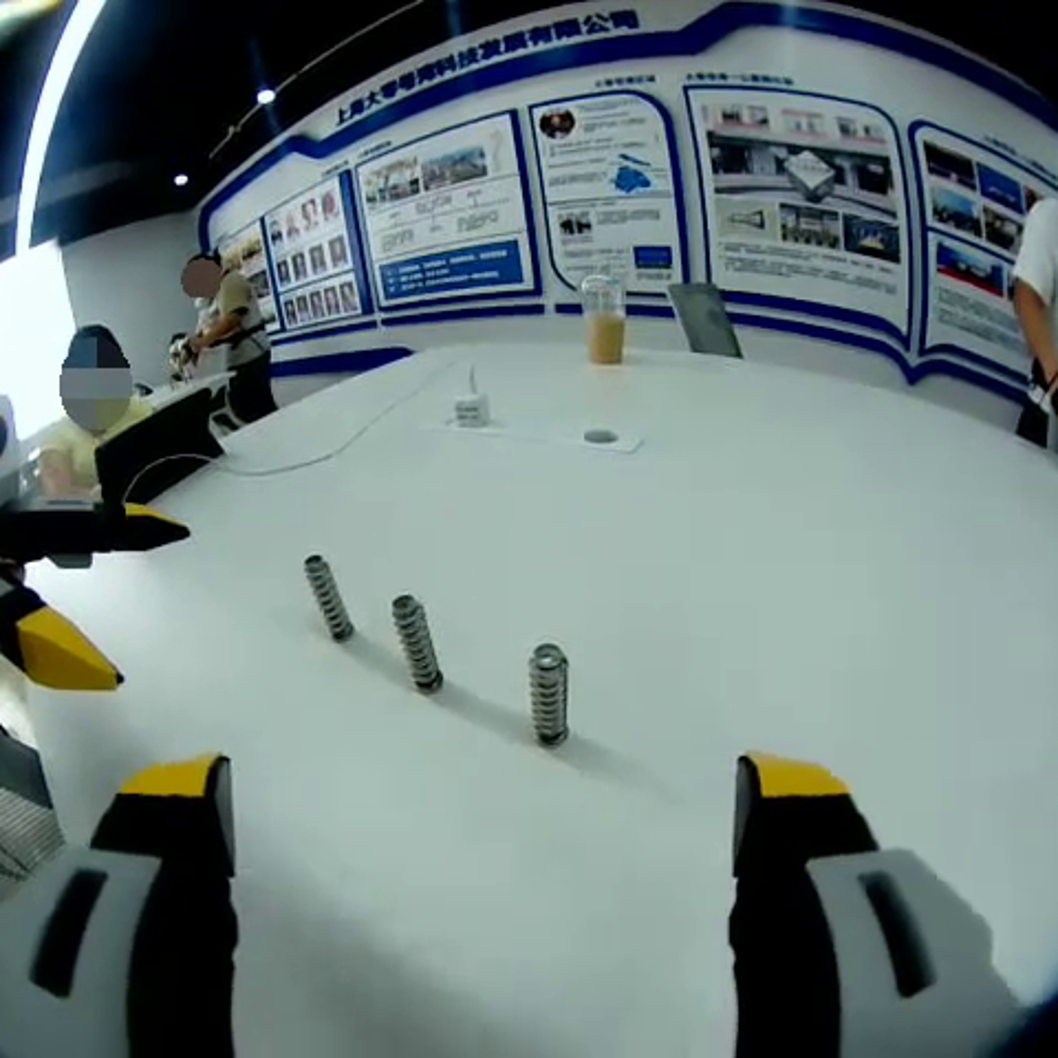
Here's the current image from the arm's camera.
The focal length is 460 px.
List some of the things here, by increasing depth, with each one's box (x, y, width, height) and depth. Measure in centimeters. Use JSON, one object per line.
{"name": "metal spring", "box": [529, 644, 40, 103], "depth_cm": 17.3}
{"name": "metal spring", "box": [392, 595, 51, 99], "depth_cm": 21.3}
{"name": "metal spring", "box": [304, 555, 51, 86], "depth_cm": 25.5}
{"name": "white power adapter", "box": [454, 392, 38, 36], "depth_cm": 55.7}
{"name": "black laptop", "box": [95, 388, 128, 115], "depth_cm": 57.5}
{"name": "plastic drink cup", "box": [582, 276, 44, 90], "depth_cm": 75.1}
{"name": "gray mesh chair", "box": [668, 282, 75, 77], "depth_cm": 102.5}
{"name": "wall poster", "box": [529, 90, 159, 203], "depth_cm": 154.8}
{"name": "wall poster", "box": [357, 112, 181, 197], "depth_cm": 210.8}
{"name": "wall poster", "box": [264, 176, 104, 155], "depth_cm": 270.3}
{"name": "wall poster", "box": [216, 220, 64, 113], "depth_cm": 310.3}

